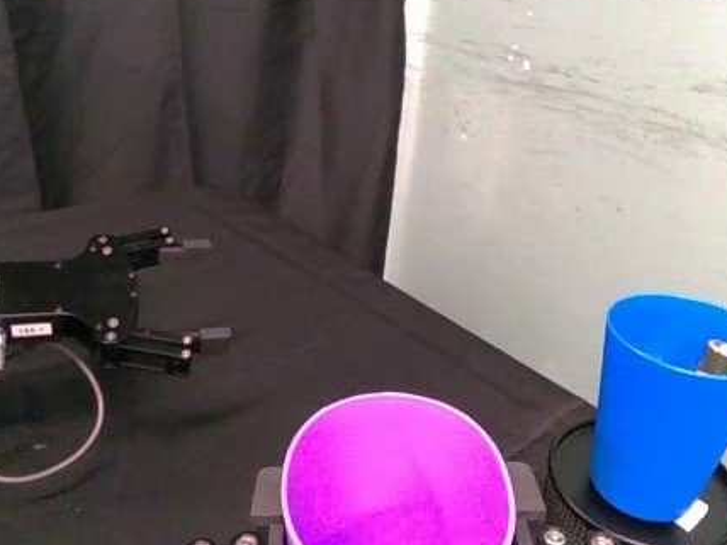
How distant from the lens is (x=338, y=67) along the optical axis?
0.93 meters

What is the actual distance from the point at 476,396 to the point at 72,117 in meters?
0.58

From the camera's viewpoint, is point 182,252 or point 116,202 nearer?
point 182,252

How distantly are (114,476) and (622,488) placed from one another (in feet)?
0.99

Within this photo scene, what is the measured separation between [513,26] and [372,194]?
309mm

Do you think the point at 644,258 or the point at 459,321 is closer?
the point at 644,258

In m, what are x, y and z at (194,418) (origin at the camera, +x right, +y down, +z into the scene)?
(-0.121, 0.105, 0.475)

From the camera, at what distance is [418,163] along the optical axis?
40.43 inches

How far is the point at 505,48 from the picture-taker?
85.3cm

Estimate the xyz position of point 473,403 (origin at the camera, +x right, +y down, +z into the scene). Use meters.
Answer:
(0.083, 0.100, 0.515)

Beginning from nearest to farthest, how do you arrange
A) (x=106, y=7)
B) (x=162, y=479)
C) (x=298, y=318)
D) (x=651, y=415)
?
(x=651, y=415), (x=162, y=479), (x=298, y=318), (x=106, y=7)

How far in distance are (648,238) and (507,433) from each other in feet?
1.29

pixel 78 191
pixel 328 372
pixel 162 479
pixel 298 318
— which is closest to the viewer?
pixel 162 479

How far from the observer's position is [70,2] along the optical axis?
726 millimetres

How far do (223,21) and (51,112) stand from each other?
23.3 centimetres

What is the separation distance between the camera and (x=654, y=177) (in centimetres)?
74.5

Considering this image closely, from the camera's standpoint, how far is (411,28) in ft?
3.13

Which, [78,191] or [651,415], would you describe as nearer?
[651,415]

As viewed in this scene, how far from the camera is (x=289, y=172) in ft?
3.19

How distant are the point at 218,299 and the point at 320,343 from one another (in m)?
0.12

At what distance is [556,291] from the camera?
0.89 m

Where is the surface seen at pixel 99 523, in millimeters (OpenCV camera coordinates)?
(-154, 147, 384)

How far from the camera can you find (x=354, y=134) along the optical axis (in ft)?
3.18
